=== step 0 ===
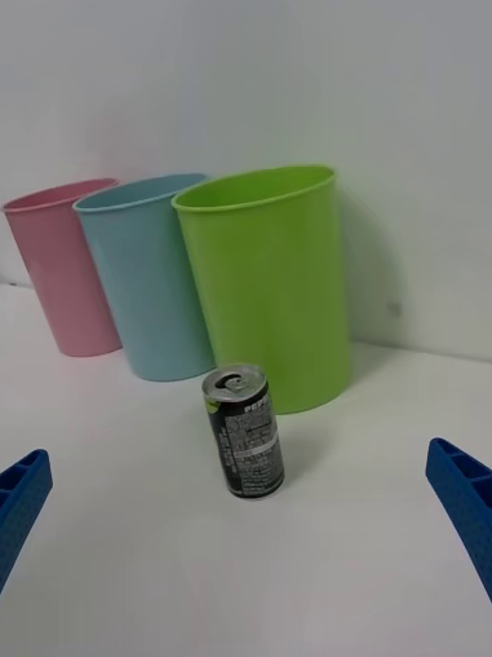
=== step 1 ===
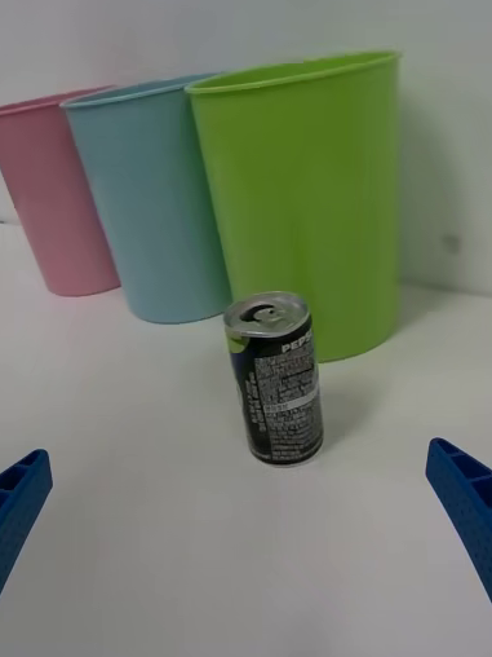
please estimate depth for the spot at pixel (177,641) roughly 24.8 centimeters
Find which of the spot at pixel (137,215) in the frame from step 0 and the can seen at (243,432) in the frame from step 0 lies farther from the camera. the spot at pixel (137,215) in the frame from step 0
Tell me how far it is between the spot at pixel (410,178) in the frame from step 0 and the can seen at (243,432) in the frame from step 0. roughly 30.5 centimeters
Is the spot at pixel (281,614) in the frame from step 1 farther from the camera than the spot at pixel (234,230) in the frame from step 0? no
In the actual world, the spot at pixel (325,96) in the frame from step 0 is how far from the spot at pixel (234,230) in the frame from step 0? roughly 19.2 centimeters
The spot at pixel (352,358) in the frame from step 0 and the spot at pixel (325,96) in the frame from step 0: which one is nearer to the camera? the spot at pixel (325,96) in the frame from step 0
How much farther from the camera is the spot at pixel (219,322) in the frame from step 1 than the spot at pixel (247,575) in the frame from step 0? 16.0 centimeters
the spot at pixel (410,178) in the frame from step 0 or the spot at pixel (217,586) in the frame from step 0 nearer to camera the spot at pixel (217,586) in the frame from step 0
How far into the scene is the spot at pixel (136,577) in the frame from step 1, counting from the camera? roughly 28.2 centimeters
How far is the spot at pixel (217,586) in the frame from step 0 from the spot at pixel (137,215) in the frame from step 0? roughly 35.9 centimeters
